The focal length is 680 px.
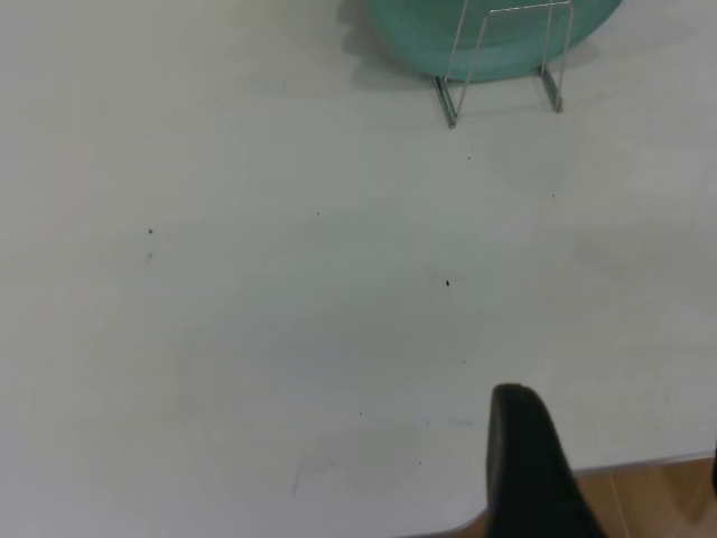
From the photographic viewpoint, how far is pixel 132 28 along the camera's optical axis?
0.594m

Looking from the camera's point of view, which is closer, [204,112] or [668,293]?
[668,293]

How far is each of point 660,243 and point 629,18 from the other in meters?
0.219

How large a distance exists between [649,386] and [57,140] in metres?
0.466

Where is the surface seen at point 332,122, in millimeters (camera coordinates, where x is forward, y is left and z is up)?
(541, 27, 122)

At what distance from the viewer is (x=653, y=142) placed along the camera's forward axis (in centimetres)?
52.0

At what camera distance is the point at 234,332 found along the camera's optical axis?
0.463m

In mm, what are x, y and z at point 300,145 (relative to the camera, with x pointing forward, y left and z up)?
(533, 51, 103)

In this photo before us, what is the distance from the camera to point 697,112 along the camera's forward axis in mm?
531

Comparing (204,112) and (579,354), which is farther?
(204,112)

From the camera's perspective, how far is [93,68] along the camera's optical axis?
0.575 m

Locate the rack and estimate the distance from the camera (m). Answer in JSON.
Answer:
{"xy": [553, 90], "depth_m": 0.548}

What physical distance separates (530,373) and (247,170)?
256 mm

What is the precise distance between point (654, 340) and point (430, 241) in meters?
0.161

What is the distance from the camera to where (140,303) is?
0.475m

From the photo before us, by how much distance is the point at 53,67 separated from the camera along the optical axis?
1.892 feet

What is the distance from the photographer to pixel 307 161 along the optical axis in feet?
1.723

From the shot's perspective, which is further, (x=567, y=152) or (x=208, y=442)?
(x=567, y=152)
